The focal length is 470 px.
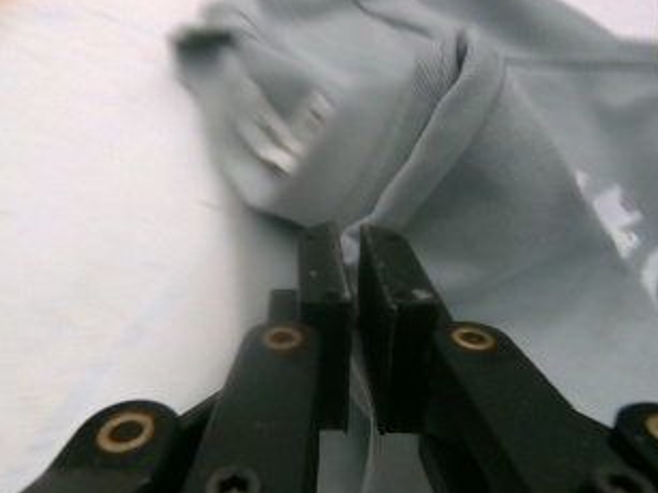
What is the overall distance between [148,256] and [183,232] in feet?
0.041

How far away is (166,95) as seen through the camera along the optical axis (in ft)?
0.594

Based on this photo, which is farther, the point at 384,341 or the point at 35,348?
the point at 35,348

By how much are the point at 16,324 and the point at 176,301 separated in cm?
4.4

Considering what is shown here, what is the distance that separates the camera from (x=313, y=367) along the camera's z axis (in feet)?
0.218

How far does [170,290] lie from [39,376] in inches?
1.54

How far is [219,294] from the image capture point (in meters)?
0.124

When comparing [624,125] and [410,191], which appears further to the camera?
[624,125]

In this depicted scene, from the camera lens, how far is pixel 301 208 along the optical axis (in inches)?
5.38

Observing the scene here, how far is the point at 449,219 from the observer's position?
0.126 metres

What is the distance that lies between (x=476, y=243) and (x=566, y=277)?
0.082 ft

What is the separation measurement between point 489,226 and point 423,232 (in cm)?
1.7

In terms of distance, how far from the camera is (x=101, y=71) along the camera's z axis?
18.9cm

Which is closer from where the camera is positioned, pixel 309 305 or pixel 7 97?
pixel 309 305

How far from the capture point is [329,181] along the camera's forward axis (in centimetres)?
13.7

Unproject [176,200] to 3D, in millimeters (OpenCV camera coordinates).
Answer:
(-50, -15, 150)

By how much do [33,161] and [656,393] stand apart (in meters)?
0.192

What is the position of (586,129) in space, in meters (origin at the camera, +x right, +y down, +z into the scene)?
(0.095, -0.043, 0.178)

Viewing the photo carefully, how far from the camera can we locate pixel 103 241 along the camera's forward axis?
13.9cm

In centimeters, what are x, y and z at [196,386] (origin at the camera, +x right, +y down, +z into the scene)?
(-3.3, 3.4, 11.2)

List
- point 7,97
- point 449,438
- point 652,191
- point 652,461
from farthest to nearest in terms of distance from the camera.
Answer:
point 7,97, point 652,191, point 449,438, point 652,461

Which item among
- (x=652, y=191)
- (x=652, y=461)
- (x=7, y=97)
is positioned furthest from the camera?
(x=7, y=97)

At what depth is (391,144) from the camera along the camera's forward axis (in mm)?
144
